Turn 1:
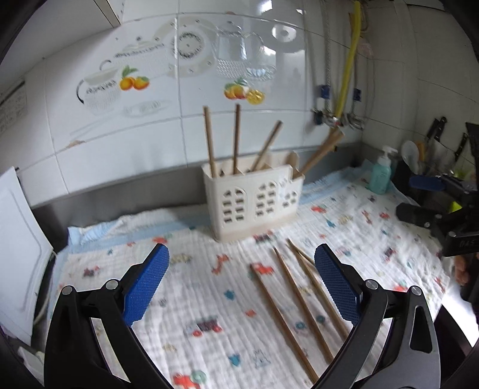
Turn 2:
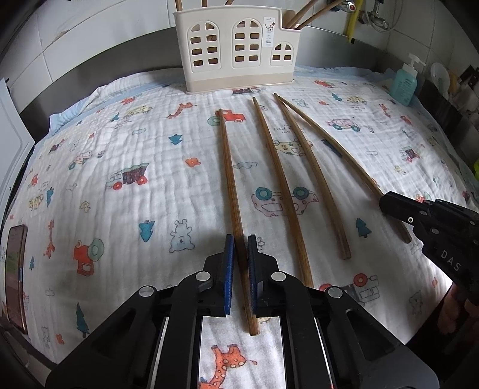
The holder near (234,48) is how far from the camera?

about 0.205 m

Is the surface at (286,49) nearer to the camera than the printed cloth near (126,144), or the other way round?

the printed cloth near (126,144)

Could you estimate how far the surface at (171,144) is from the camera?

about 0.187 m

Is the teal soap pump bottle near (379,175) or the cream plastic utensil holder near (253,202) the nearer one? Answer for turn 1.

the cream plastic utensil holder

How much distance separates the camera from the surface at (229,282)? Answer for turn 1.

about 0.275 m

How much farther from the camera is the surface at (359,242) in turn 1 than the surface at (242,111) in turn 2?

0.107 m

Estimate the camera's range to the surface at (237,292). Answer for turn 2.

about 0.110 m

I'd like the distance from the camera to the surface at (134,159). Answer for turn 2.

about 0.177 m

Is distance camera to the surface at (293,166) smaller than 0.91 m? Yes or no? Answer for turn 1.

yes

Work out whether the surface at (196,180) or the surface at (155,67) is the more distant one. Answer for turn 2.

the surface at (155,67)

